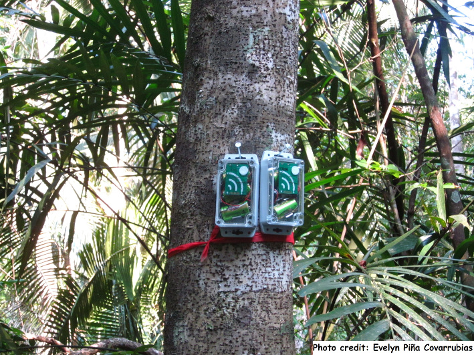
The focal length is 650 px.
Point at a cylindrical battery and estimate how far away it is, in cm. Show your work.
Pixel: (234, 211)
Edge pixels: (221, 214), (248, 208)
Span in the image = √((248 − 221)² + (214 − 208)²) = 28 px
Actual span ≈ 4.8 cm
Depth = focal length × actual span ÷ span in the image = 650 × 4.8 ÷ 28 = 111.4 cm
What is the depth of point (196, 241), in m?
1.168
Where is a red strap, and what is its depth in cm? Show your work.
Pixel: (228, 240)
Edge pixels: (168, 251), (292, 234)
Span in the image = √((292 − 168)² + (251 − 234)²) = 125 px
Actual span ≈ 22.2 cm
Depth = focal length × actual span ÷ span in the image = 650 × 22.2 ÷ 125 = 115.4 cm
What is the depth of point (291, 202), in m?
1.168
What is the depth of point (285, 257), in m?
1.184
